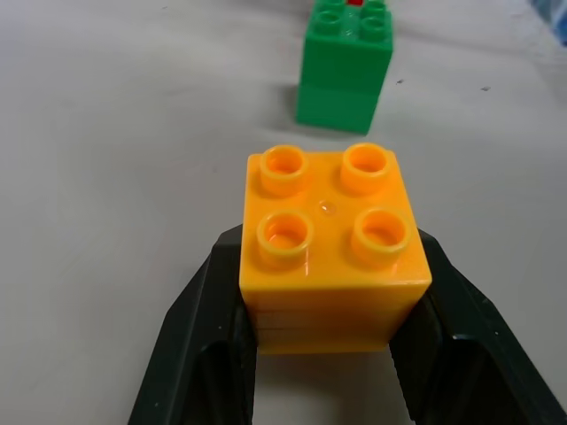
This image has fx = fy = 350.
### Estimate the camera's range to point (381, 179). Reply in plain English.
Point (381, 179) sits 72 mm from the camera.

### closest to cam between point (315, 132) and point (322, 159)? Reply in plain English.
In the depth comparison of point (315, 132) and point (322, 159), the closer one is point (322, 159).

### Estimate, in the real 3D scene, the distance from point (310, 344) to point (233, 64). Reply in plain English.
Point (233, 64) lies at a distance from point (310, 344) of about 146 mm.

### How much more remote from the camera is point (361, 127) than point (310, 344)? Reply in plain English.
Seen from the camera, point (361, 127) lies further off than point (310, 344) by about 67 mm.

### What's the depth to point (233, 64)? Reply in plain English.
Point (233, 64) is at a depth of 175 mm.

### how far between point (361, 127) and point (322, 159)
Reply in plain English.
The distance from point (361, 127) to point (322, 159) is 74 mm.

